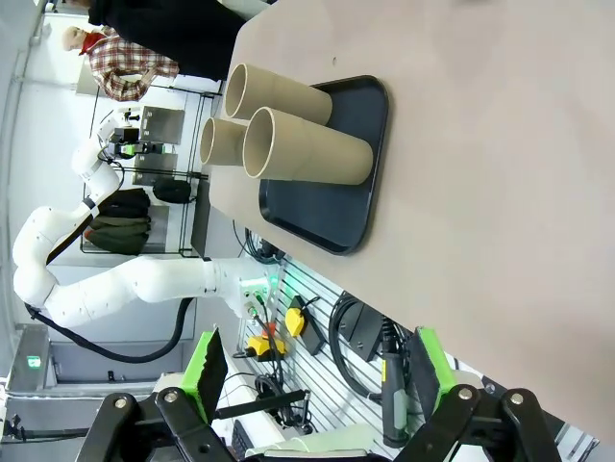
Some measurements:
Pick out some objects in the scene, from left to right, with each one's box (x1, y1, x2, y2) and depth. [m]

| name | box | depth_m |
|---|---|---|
| green exit sign | [27, 356, 41, 369] | 3.055 |
| dark jacket | [86, 230, 148, 255] | 3.725 |
| plaid shirt | [87, 28, 179, 101] | 1.697 |
| dark jacket | [88, 0, 245, 80] | 1.512 |
| dark jacket | [89, 216, 151, 229] | 3.479 |
| dark jacket | [90, 223, 150, 238] | 3.685 |
| dark jacket | [99, 188, 151, 218] | 3.660 |
| beige cup | [200, 117, 247, 167] | 0.558 |
| beige cup | [225, 64, 332, 125] | 0.447 |
| beige cup | [243, 107, 373, 185] | 0.368 |
| yellow plug | [246, 336, 286, 358] | 0.908 |
| black tray | [258, 76, 388, 255] | 0.531 |
| yellow plug | [285, 308, 305, 337] | 0.830 |

